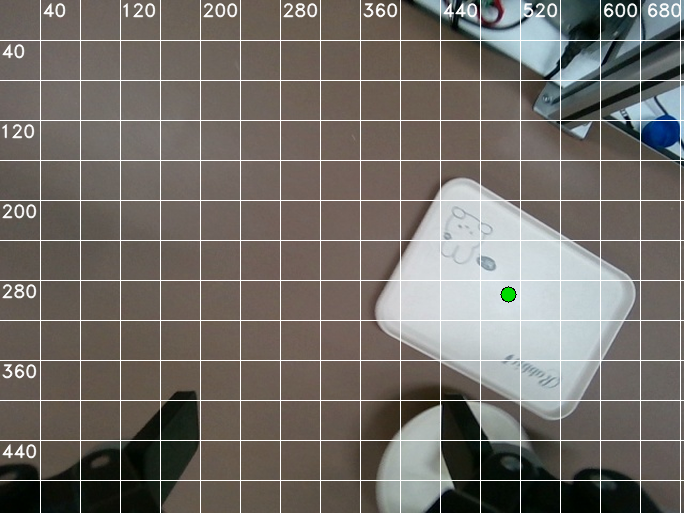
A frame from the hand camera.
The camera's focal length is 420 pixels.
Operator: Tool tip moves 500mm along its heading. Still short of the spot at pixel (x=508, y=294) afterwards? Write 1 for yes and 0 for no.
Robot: 0
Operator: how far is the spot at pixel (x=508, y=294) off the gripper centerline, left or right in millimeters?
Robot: right 221mm
